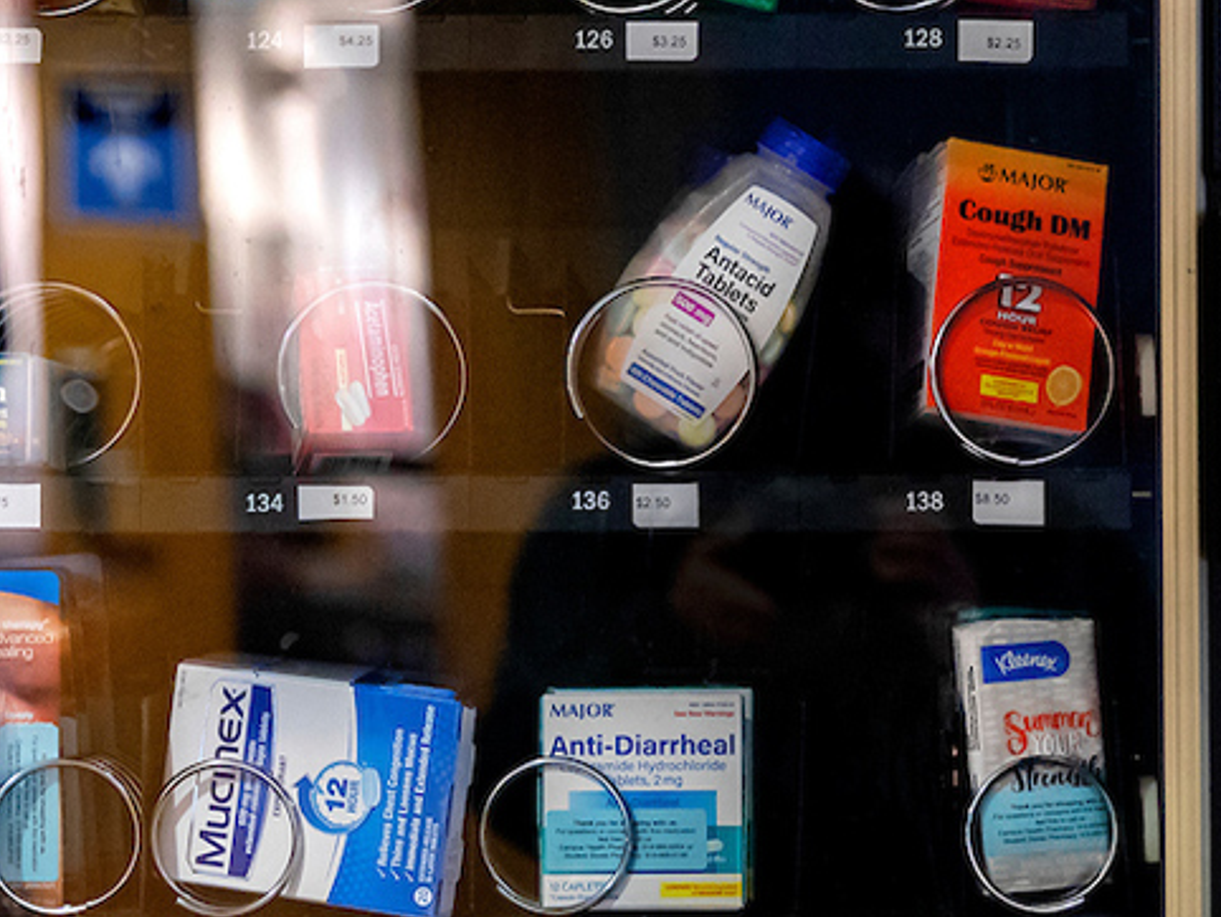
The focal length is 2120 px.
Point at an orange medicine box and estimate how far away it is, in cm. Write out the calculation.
Pixel: (1009, 284)
Opposite edges: (996, 148), (1019, 431)
Size in the image = √((1019 - 996)² + (431 - 148)²) = 284 px
Actual size ≈ 11.2 cm
Distance = focal length × actual size / size in the image = 2120 × 11.2 / 284 = 83.6 cm
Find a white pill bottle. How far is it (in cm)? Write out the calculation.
Pixel: (725, 290)
Opposite edges: (644, 421), (811, 135)
Size in the image = √((811 - 644)² + (421 - 135)²) = 331 px
Actual size ≈ 13.2 cm
Distance = focal length × actual size / size in the image = 2120 × 13.2 / 331 = 84.5 cm
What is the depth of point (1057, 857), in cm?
82.6
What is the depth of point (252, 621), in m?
0.942
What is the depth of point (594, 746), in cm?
85.1
